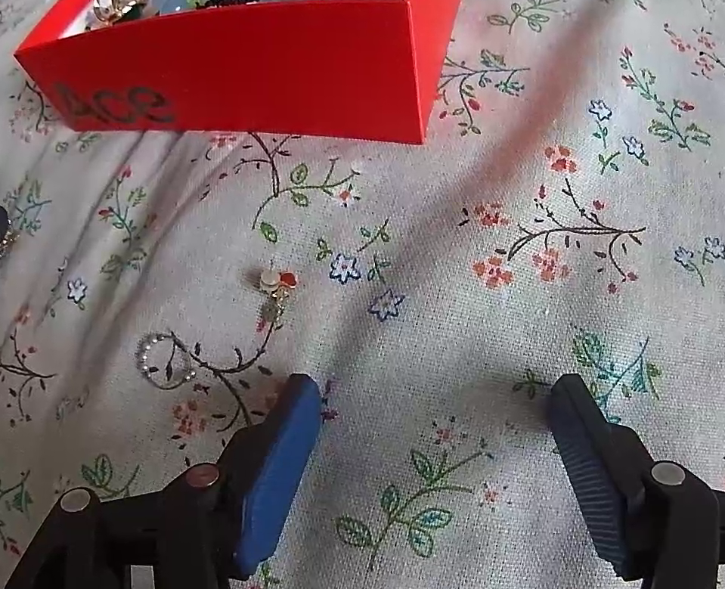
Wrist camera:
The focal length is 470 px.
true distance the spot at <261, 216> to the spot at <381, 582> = 0.110 m
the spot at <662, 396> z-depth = 0.108 m
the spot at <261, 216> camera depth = 0.143 m
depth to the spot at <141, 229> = 0.159 m
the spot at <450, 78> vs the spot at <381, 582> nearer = the spot at <381, 582>
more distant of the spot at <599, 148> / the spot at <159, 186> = the spot at <159, 186>
